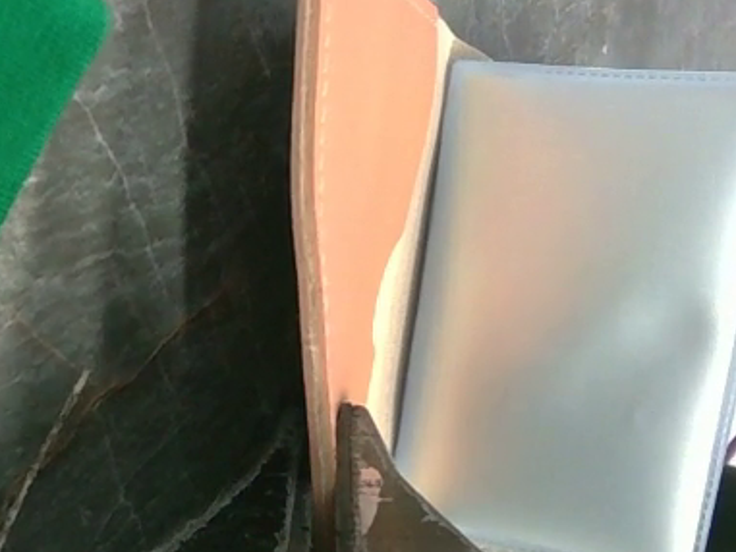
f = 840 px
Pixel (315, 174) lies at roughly one hundred six millimetres from the camera.
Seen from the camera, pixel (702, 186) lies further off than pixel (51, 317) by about fifty millimetres.
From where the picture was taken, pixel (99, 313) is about one hundred nine millimetres away.
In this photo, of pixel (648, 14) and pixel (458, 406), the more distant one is pixel (648, 14).
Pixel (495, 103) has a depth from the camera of one hundred sixty-one millimetres.
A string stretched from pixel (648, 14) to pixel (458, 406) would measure one hundred eighty-nine millimetres.
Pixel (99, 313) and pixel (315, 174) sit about thirty-four millimetres from each other.
